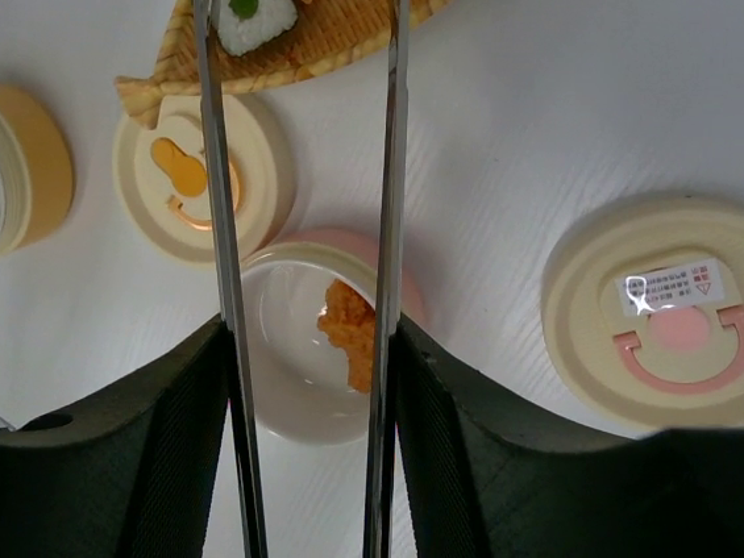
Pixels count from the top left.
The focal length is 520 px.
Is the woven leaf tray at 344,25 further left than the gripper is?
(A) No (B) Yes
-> (A)
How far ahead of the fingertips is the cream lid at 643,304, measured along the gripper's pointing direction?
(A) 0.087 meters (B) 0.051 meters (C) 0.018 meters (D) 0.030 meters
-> (B)
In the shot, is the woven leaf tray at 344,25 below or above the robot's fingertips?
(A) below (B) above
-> (B)
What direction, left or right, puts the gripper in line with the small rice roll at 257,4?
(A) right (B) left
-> (B)
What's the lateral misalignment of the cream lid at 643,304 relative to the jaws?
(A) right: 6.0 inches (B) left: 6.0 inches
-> (A)
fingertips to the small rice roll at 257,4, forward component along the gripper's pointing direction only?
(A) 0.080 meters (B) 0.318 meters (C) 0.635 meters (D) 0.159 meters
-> (D)
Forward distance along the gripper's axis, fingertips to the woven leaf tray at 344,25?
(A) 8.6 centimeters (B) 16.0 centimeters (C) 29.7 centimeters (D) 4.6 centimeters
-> (B)
